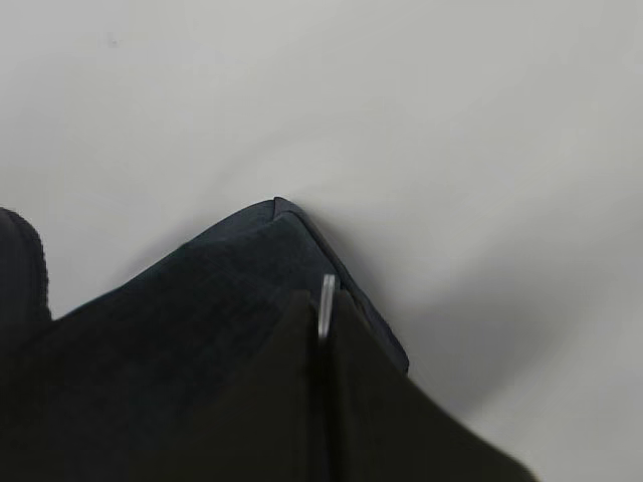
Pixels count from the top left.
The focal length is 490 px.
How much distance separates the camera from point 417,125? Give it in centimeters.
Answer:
approximately 29.9 cm
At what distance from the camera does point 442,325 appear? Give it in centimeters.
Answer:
approximately 29.3 cm
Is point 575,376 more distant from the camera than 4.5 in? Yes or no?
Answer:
yes
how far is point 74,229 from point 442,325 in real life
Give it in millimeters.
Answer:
approximately 242 mm
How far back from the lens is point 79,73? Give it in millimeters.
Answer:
approximately 330 mm
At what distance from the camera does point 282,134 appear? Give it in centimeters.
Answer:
approximately 30.9 cm
